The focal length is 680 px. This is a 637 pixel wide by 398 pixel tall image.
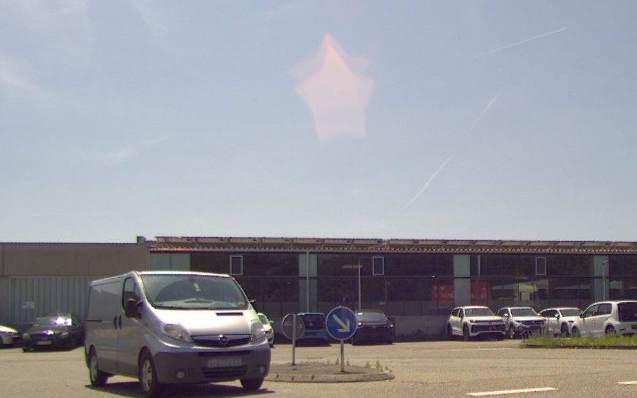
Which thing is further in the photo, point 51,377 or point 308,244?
point 308,244

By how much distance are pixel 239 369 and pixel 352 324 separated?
307 centimetres

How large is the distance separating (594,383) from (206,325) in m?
6.07

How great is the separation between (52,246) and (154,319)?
86.0 feet

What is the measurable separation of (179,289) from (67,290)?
22.5 meters

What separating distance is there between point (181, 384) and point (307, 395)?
3.57 m

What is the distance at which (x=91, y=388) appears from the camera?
463 inches

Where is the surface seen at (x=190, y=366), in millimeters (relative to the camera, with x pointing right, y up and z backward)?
(-1849, -2360, -10036)

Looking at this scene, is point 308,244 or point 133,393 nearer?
point 133,393

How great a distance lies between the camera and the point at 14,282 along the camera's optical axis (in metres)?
34.2

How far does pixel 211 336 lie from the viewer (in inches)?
404

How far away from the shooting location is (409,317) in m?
35.5

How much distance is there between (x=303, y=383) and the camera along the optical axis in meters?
11.0

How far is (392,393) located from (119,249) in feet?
90.4

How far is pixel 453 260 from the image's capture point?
3618 cm

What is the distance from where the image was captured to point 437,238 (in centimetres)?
3742

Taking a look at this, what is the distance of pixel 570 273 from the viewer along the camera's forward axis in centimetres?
3642

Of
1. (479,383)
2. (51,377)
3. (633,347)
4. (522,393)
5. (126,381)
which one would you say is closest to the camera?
(522,393)

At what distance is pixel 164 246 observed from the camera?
114ft

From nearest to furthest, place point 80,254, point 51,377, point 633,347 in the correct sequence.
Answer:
1. point 51,377
2. point 633,347
3. point 80,254

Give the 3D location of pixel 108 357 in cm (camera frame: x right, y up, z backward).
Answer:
(-357, -263, -1196)

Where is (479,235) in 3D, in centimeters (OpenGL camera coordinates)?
(905, -192, -3710)
